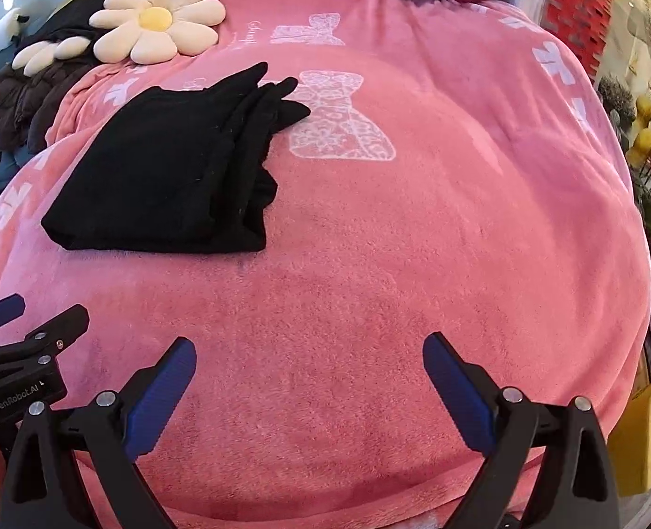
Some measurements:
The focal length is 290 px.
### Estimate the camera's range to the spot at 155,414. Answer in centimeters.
6.9 cm

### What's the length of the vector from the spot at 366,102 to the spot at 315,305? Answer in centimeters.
28.2 cm

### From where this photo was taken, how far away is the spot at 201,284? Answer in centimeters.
17.7 cm

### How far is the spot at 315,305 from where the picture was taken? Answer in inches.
6.9 in

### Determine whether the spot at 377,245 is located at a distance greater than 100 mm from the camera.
yes

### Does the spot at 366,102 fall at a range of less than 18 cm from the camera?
no

